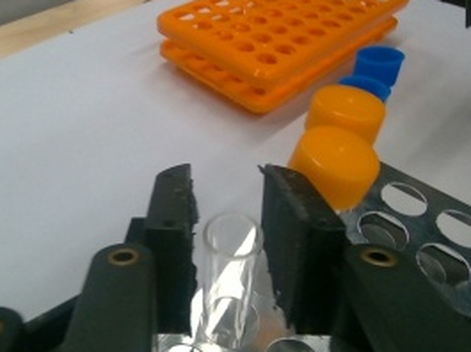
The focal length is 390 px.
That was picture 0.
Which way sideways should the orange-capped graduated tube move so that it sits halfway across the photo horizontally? Left.
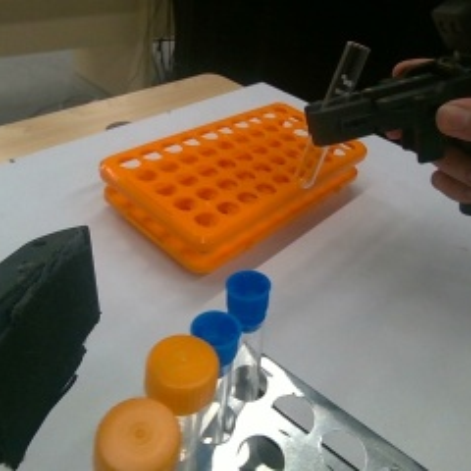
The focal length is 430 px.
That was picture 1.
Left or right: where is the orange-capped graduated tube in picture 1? Left.
